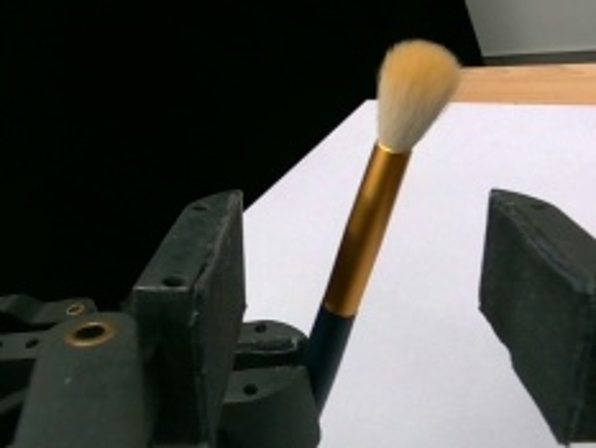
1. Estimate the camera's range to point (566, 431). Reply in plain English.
Point (566, 431) sits 75 mm from the camera.
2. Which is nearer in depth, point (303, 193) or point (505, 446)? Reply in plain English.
When point (303, 193) and point (505, 446) are compared by distance to the camera, the closer is point (505, 446).
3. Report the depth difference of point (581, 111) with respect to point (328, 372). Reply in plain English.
Point (581, 111) sits deeper in the scene than point (328, 372), by 310 mm.
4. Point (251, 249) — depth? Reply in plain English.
Point (251, 249) is at a depth of 517 mm.
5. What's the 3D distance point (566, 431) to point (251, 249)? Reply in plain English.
The vector from point (566, 431) to point (251, 249) has a length of 449 mm.
